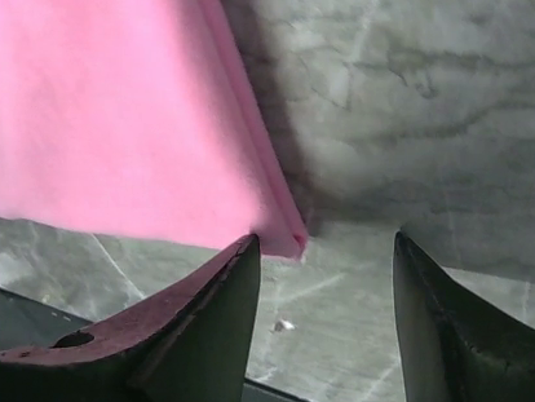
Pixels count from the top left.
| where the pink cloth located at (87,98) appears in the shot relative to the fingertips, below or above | Above. |
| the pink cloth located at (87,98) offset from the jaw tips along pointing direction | 1.1 in. |
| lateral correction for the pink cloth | 2.6 in to the left. |
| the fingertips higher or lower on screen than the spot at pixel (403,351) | Higher. |
